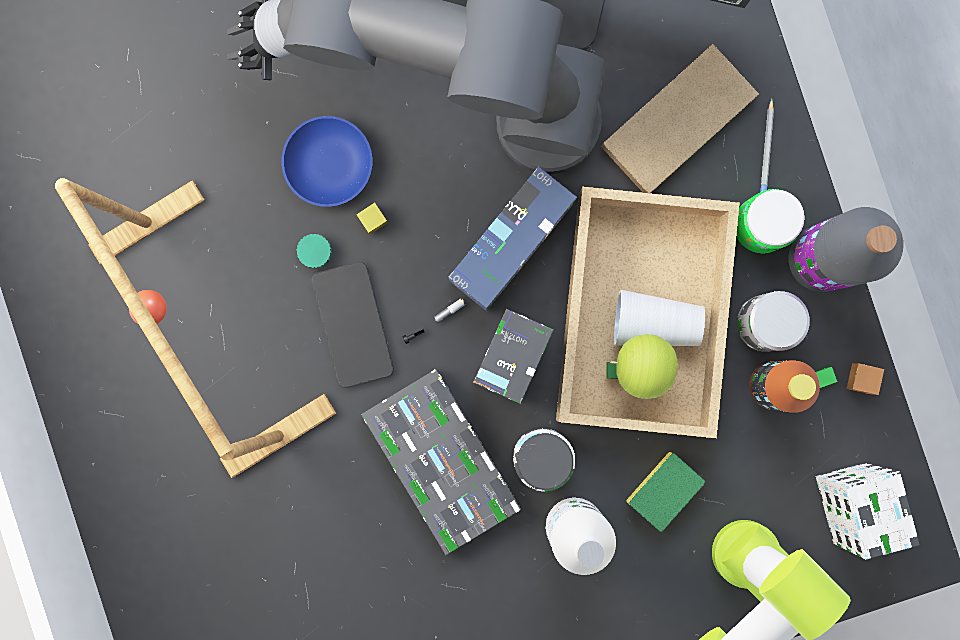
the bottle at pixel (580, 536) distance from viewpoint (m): 1.78
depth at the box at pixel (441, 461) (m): 1.99
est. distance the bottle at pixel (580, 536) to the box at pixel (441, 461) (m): 0.28
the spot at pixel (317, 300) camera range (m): 2.02
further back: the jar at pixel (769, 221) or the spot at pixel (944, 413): spot at pixel (944, 413)
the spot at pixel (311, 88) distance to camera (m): 2.04
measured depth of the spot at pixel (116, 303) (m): 2.03
